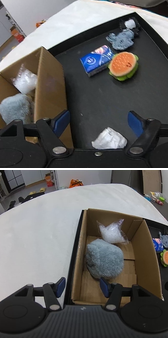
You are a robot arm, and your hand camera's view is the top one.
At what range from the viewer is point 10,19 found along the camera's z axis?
136.2cm

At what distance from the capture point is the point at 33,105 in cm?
23.1

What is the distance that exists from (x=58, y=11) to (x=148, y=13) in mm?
1333

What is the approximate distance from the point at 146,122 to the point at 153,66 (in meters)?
0.167

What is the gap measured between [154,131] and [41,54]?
0.680 ft

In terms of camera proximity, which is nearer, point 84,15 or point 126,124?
point 126,124

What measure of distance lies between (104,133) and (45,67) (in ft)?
0.458

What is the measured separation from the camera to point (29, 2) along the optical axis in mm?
1132

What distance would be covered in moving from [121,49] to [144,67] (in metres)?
0.062

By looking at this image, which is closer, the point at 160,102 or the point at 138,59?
the point at 160,102

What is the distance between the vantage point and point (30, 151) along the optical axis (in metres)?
0.054

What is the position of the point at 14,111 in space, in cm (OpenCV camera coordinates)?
(-11.9, 4.7, 19.7)

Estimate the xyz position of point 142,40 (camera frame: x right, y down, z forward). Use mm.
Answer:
(128, -97, 260)

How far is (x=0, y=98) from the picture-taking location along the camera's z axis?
247 mm

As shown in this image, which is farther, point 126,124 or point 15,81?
point 15,81

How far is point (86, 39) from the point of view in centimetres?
32.9

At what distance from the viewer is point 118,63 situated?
0.222 metres

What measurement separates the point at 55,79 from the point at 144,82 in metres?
0.157

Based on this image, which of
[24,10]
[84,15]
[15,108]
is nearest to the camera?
[15,108]

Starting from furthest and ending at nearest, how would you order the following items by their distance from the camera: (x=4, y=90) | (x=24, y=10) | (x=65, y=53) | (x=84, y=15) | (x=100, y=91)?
(x=24, y=10), (x=84, y=15), (x=65, y=53), (x=4, y=90), (x=100, y=91)

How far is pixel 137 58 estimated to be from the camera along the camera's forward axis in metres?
0.223

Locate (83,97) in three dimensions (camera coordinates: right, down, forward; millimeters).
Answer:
(-2, 26, 247)

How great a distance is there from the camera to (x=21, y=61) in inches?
9.72
